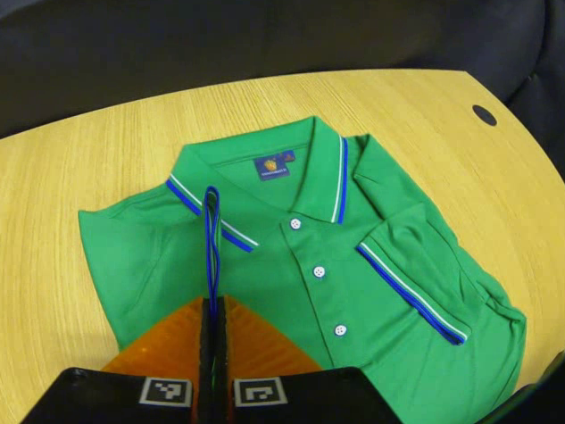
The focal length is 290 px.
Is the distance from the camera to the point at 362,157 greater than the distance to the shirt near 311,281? yes
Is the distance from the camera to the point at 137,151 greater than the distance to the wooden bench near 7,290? yes
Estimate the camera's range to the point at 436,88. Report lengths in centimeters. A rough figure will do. 38 cm
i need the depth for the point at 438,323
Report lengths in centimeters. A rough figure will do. 19 cm
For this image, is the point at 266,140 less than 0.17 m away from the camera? no
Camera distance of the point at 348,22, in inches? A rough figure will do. 11 in
